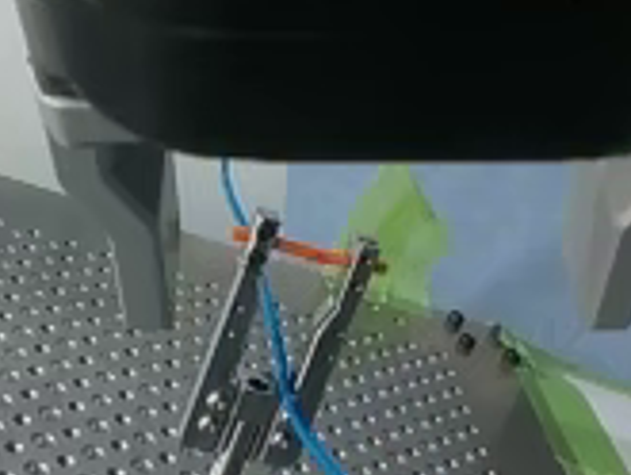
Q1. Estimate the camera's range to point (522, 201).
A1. 36.8 inches

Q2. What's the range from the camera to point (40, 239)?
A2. 25.0 inches

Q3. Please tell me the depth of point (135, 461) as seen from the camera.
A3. 18.6 inches

